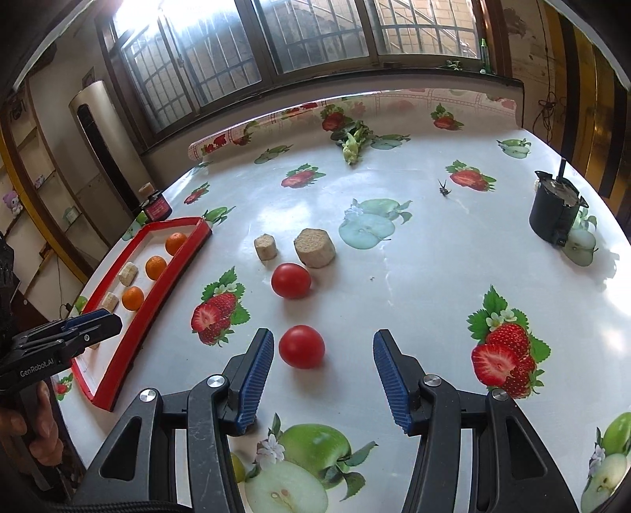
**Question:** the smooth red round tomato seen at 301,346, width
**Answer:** about 0.032 metres

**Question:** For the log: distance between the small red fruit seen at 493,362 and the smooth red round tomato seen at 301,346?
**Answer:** about 0.142 metres

